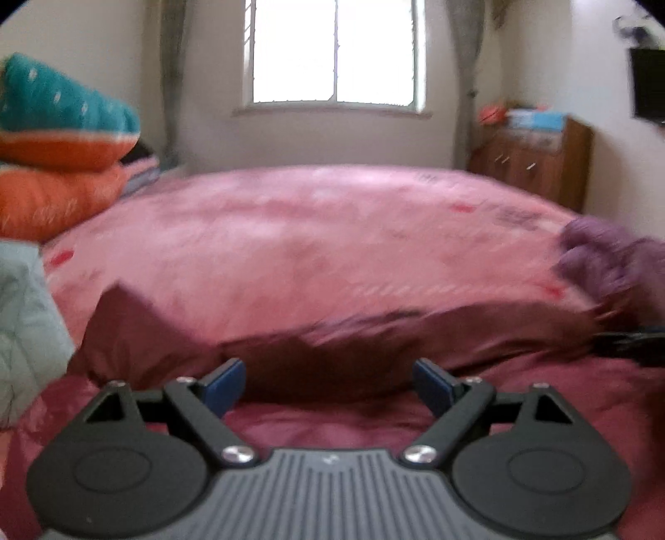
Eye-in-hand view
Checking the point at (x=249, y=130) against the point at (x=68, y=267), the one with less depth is the point at (x=68, y=267).
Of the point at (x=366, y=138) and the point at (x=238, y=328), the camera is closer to the point at (x=238, y=328).
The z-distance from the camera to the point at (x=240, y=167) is 2.16 metres.
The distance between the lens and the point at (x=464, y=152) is 2.11 metres.
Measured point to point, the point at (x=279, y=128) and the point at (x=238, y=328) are 2.20 metres apart.
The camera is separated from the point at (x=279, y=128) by 2.06 metres.
